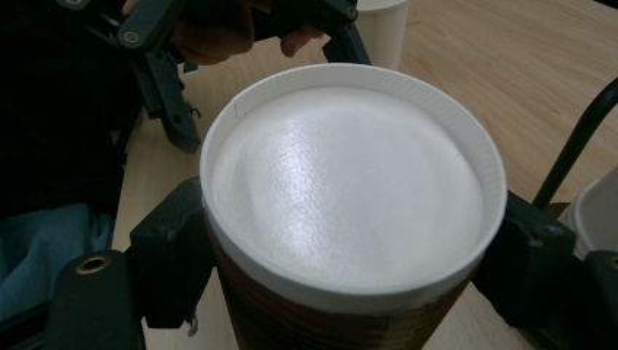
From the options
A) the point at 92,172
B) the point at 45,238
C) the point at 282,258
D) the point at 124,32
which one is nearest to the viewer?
the point at 282,258

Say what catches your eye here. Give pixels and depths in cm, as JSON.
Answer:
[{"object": "cup", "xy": [349, 190], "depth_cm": 7.5}]

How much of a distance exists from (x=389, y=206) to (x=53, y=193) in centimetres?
40.8

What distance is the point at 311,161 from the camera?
0.264 feet

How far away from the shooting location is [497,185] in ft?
0.24

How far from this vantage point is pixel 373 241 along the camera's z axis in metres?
0.07

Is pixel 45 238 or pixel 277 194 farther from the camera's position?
pixel 45 238

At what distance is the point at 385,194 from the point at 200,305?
19.0cm

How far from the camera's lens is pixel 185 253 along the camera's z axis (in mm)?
72

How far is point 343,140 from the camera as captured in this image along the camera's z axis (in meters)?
0.08

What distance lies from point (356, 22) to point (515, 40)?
218 mm

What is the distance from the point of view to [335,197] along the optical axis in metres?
0.07

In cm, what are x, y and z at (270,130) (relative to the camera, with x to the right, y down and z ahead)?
(-1.0, -1.2, 8.6)

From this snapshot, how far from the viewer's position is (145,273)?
67 millimetres

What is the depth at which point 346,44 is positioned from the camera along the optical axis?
0.17 meters

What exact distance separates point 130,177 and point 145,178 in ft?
0.06

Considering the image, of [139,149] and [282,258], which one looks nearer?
[282,258]

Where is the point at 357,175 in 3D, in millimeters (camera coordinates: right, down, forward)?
(12, 0, 78)
